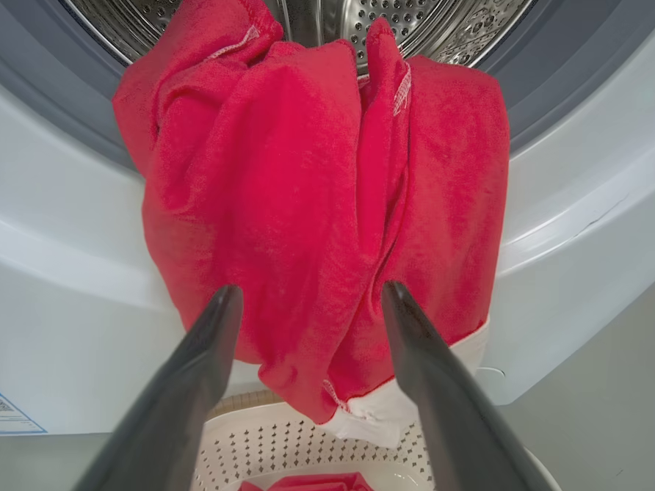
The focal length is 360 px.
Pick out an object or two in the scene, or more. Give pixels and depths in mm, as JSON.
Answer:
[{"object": "grey gasket", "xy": [73, 106], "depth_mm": 161}, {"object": "red garment", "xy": [309, 194], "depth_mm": 148}, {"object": "steel drum", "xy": [442, 4], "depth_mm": 433}]

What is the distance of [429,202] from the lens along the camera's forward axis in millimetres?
170

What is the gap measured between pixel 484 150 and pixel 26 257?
0.252m

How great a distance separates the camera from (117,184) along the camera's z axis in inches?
6.81

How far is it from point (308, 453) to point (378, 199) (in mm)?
276

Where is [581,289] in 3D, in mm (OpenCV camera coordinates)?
(154, 27, 214)

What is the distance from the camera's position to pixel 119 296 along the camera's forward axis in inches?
8.61

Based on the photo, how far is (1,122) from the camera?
0.146 meters

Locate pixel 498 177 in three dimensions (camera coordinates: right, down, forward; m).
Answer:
(0.083, -0.033, 0.175)

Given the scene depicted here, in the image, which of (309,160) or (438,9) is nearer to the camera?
(309,160)

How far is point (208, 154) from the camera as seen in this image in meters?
0.144

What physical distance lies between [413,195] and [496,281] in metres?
0.093

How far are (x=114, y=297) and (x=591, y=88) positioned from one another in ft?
0.926

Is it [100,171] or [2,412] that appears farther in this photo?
[2,412]

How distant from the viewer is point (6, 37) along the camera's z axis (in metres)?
0.143

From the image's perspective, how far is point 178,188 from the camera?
14.9 cm

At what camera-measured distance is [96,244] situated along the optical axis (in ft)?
0.616

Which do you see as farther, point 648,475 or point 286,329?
point 648,475
